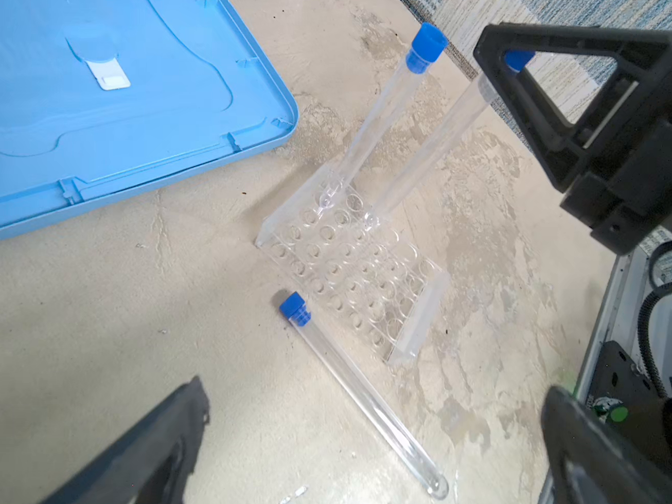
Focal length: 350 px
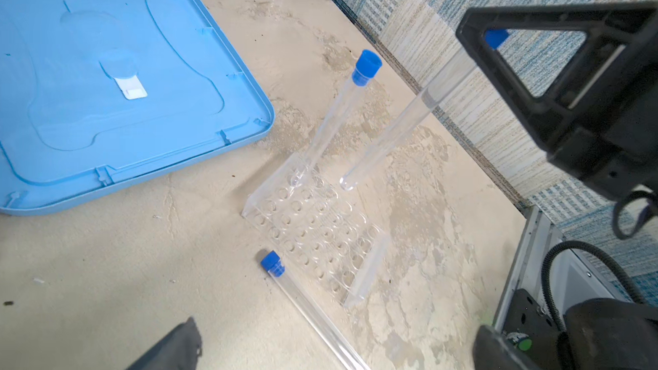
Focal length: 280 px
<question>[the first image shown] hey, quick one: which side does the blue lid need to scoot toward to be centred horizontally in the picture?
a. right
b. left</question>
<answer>a</answer>
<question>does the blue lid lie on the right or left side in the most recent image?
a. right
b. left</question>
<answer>b</answer>
